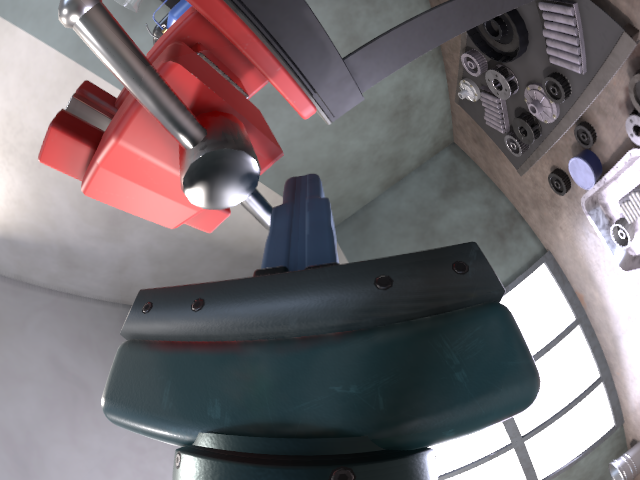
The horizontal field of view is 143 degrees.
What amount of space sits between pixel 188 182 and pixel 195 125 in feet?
0.062

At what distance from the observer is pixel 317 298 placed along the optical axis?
0.199ft

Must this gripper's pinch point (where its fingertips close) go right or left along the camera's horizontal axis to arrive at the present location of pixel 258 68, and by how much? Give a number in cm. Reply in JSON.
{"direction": "left", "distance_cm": 3.0}

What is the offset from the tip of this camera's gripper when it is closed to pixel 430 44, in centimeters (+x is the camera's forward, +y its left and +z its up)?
(3.8, -11.9, 16.5)

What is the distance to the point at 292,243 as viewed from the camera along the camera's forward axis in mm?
99

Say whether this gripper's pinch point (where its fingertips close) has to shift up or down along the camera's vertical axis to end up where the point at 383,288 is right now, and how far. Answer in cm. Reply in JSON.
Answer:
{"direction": "down", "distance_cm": 4.1}

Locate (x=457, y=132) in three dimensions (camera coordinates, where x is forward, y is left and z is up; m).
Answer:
(1.587, -1.008, 0.788)

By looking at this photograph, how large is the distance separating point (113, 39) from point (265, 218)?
3.83 inches

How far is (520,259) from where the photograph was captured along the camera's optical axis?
4.359 feet

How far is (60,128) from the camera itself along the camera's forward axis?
0.072 m

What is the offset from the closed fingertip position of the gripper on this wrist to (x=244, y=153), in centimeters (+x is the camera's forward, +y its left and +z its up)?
(-7.2, 1.6, -0.1)

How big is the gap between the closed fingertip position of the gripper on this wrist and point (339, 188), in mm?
1571

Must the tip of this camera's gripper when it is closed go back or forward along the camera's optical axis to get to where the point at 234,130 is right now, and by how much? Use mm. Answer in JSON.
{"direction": "back", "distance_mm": 68}

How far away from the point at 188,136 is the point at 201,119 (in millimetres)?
16

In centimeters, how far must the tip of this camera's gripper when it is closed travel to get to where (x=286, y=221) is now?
4.6

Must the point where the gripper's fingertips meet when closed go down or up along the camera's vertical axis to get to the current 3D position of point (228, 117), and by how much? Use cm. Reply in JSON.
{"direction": "up", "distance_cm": 1.7}

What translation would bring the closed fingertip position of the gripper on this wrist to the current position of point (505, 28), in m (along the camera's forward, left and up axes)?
(0.305, -0.589, 0.632)

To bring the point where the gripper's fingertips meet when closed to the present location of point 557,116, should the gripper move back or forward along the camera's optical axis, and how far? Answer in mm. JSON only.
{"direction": "forward", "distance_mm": 376}

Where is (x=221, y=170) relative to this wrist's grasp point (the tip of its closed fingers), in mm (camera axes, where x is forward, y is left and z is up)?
(-71, 24, -7)

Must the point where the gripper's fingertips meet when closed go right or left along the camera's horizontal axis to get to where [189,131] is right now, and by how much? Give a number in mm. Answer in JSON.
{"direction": "left", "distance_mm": 32}
